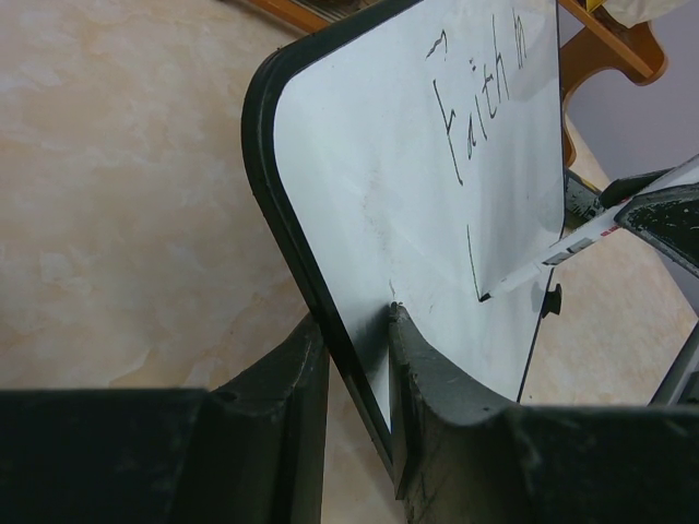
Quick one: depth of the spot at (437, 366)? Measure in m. 0.092 m.
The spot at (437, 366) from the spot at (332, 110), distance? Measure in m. 0.070 m.
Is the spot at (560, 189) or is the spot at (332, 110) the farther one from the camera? The spot at (560, 189).
